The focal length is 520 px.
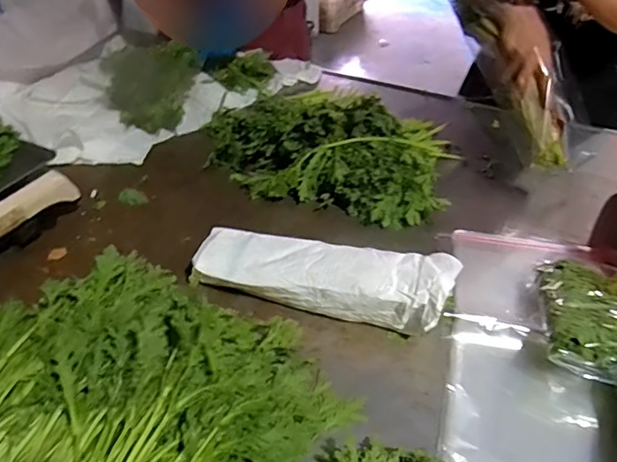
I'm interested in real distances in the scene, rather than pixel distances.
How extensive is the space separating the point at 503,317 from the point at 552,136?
28.2 cm

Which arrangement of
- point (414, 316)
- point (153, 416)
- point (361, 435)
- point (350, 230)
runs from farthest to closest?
point (350, 230) → point (414, 316) → point (361, 435) → point (153, 416)

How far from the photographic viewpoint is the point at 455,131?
3.382 feet

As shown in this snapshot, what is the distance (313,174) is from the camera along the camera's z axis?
0.834 m

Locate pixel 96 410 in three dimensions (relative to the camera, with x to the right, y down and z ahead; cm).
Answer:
(-19.3, 16.4, 47.1)

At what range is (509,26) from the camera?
773mm

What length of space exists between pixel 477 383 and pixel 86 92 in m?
1.003

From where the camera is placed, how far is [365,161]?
80.2 centimetres

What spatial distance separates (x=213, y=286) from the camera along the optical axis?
0.694 metres

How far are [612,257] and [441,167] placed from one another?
1.069 ft

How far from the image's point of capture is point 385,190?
78.9cm

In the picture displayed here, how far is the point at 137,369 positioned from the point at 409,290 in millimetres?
309

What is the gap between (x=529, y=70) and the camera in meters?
0.763

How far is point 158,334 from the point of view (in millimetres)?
480

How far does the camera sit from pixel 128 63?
3.372ft

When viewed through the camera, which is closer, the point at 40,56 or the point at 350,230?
the point at 350,230

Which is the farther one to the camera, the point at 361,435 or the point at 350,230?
the point at 350,230

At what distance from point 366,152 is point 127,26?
925 millimetres

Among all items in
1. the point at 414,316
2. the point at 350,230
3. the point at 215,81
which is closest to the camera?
the point at 414,316

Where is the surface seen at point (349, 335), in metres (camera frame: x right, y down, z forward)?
(0.053, 0.133, 0.652)

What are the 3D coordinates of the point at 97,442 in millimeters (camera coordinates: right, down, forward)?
(-183, 184, 448)

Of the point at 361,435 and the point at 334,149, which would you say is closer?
the point at 361,435

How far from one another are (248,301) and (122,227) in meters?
0.259
